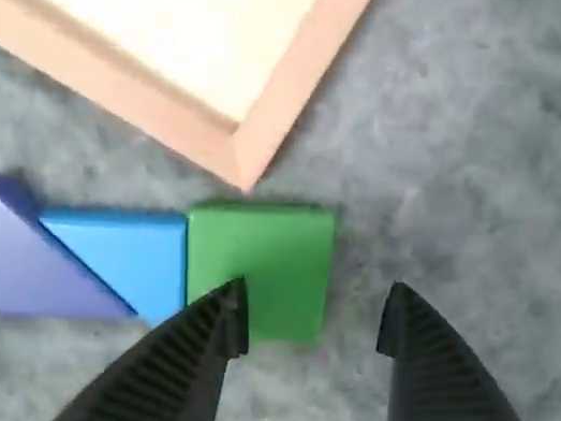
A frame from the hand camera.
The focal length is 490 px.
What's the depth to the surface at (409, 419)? 8.3 cm.
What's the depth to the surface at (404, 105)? 12.1 cm.
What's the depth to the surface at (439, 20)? 11.5 cm.
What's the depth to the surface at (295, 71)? 10.5 cm.
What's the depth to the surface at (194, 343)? 10.0 cm.
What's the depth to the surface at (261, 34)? 11.0 cm.
